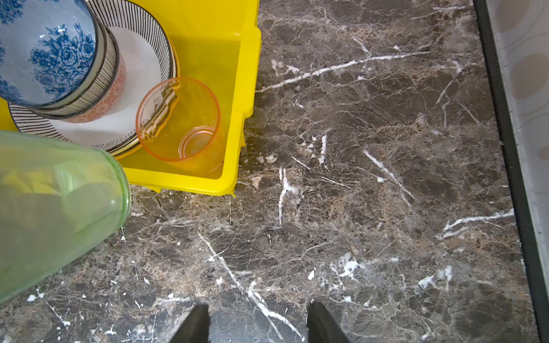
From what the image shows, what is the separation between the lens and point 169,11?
31.4 cm

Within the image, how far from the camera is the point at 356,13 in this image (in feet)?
1.230

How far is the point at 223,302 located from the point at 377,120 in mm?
300

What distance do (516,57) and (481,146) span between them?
0.182m

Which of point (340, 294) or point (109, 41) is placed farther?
point (340, 294)

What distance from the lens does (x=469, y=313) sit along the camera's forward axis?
0.279 m

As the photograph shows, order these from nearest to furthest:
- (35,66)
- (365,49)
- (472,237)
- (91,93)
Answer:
(91,93), (35,66), (472,237), (365,49)

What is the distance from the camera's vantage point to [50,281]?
0.888 feet

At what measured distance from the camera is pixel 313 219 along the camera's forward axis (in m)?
0.299

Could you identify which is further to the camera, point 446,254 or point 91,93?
point 446,254

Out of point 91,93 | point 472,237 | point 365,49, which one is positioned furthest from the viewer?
point 365,49

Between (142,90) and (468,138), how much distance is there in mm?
433

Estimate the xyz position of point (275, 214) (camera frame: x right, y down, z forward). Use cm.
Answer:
(0.1, 5.2, 30.0)

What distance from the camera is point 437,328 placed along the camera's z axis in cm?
27.4

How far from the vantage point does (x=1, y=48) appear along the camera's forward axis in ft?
0.732

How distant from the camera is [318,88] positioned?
34.4 centimetres

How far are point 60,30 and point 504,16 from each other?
64.0 cm

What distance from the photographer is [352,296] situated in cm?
28.0

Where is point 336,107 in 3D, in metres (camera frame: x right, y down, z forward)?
(0.086, -0.083, 0.337)

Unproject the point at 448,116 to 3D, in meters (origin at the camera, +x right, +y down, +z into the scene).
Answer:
(0.234, -0.069, 0.338)

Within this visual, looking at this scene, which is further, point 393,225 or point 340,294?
point 393,225

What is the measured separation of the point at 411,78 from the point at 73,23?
425mm

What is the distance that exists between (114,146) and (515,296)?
48.7cm
